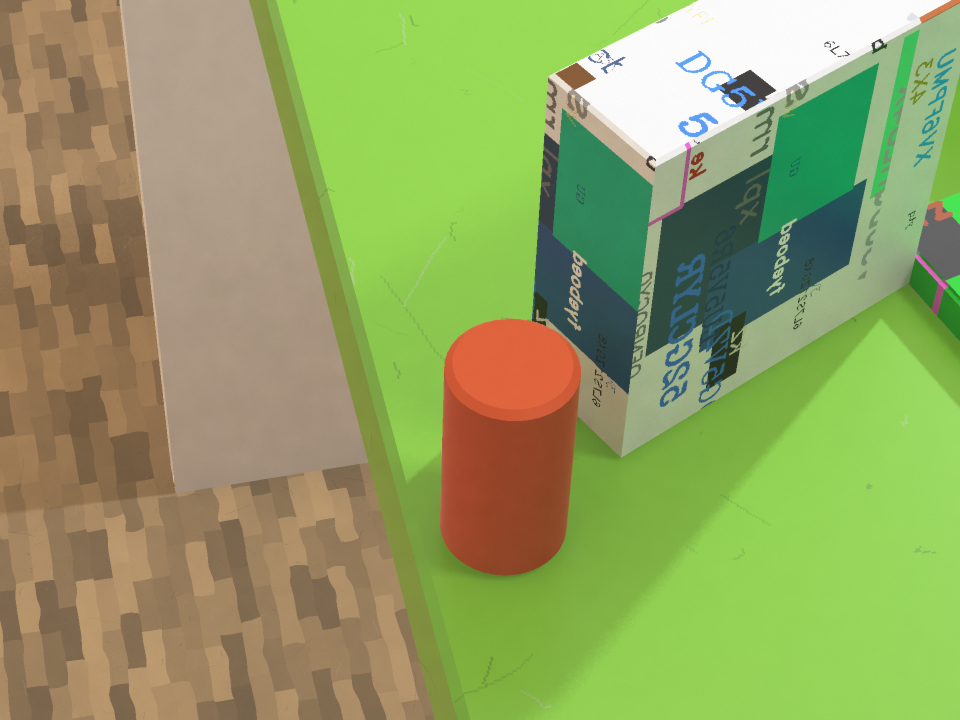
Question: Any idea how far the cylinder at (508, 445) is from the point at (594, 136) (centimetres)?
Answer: 5.7 centimetres.

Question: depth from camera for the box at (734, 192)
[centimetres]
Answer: 42.1 centimetres.

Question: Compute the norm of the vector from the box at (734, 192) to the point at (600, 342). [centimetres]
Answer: 4.2 centimetres.

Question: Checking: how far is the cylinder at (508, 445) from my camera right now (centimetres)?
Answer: 40.8 centimetres.

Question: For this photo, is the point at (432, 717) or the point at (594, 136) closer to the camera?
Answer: The point at (594, 136).

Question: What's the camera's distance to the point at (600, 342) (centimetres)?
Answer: 44.2 centimetres.

